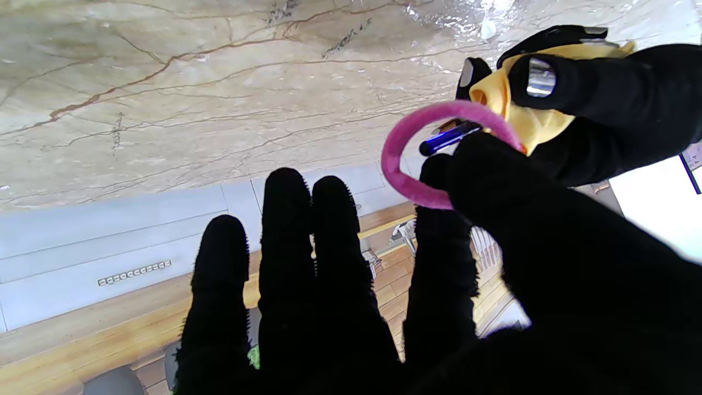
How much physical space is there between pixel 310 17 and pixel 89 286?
0.40m

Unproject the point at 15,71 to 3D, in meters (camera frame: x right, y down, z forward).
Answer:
(-0.169, -0.063, 0.147)

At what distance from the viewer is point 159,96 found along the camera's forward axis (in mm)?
204

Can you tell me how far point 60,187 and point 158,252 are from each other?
0.466 ft

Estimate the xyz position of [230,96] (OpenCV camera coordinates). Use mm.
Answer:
(-93, -78, 231)

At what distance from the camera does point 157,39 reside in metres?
0.16

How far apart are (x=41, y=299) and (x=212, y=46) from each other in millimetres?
359

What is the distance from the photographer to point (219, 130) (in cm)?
28.2

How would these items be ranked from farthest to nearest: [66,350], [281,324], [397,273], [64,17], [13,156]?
[397,273]
[66,350]
[13,156]
[64,17]
[281,324]

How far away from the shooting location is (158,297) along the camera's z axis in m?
0.39

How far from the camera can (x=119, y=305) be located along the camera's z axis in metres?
0.36

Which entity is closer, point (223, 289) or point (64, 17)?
point (223, 289)

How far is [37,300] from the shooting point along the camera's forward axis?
320 millimetres

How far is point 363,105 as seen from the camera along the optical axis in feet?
1.09

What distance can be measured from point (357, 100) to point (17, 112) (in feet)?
0.83

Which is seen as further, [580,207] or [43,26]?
[43,26]

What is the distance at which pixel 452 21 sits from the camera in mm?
225

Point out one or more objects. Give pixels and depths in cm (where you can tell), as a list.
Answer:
- pink elastic ring (424, 154)
- cloth (523, 117): 13.5 cm
